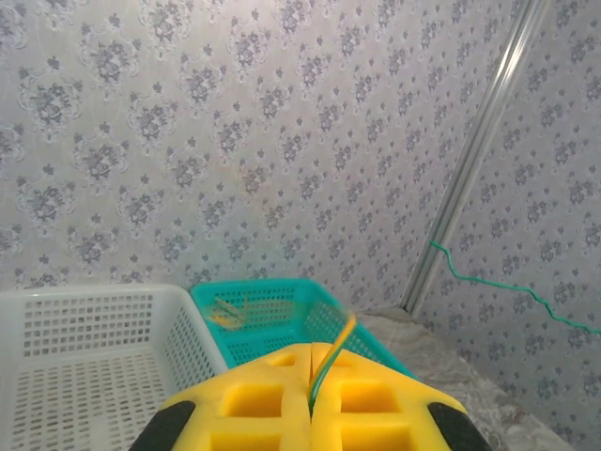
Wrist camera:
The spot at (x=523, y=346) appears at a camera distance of 0.79 meters.
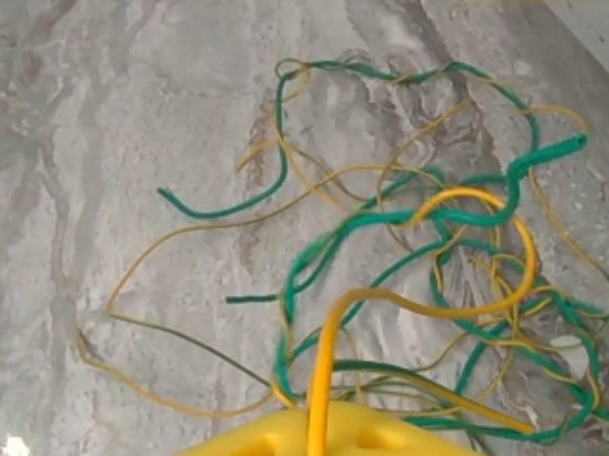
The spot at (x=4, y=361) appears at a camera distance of 0.38 meters.
